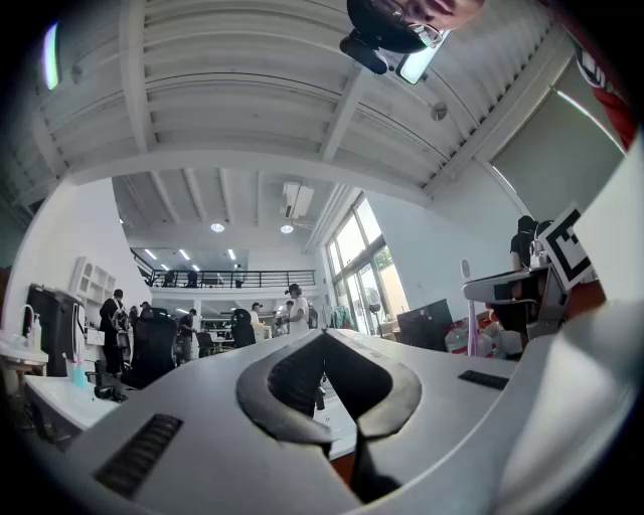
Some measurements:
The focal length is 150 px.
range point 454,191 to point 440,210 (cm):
40.3
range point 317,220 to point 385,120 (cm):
517.8
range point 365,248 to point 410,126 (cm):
350.0
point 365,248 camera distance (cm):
457.5
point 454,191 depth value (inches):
74.9
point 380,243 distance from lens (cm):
401.4
